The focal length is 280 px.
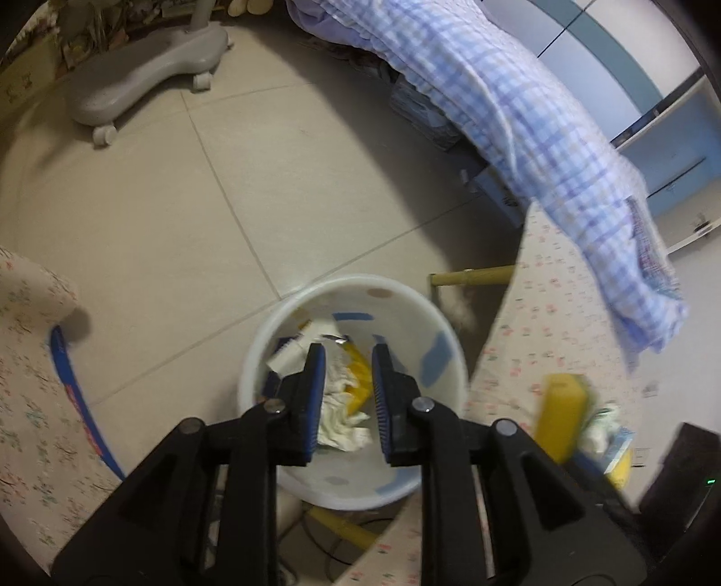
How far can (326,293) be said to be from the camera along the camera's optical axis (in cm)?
20.5

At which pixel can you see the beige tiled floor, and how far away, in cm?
[271, 180], 56.8 cm

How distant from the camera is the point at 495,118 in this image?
0.411 m

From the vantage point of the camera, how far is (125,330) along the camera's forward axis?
37.6 cm

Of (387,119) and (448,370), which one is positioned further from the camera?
(387,119)

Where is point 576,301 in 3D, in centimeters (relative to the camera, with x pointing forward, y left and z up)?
(30.9, -33.6, -2.7)

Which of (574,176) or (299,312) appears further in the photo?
(574,176)

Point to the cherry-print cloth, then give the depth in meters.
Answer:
[536, 316], 0.272 meters

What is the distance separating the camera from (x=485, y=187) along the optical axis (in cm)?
81.2

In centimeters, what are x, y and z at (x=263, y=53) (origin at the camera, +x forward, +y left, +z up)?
(71.8, 31.6, 84.4)

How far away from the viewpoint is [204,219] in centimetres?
49.1

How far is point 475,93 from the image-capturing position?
1.364 ft

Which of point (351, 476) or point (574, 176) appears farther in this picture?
point (574, 176)

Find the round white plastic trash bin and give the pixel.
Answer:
[271,343]

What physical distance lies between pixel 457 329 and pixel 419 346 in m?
0.415

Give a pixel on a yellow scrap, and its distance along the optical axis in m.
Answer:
(363,381), 0.300 m

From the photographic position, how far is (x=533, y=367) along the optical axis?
9.64 inches

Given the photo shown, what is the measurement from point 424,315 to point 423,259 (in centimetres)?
43.8

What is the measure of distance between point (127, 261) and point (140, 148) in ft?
1.009

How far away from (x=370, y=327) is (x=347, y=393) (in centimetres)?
7.6

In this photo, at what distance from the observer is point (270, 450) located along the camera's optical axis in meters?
0.063
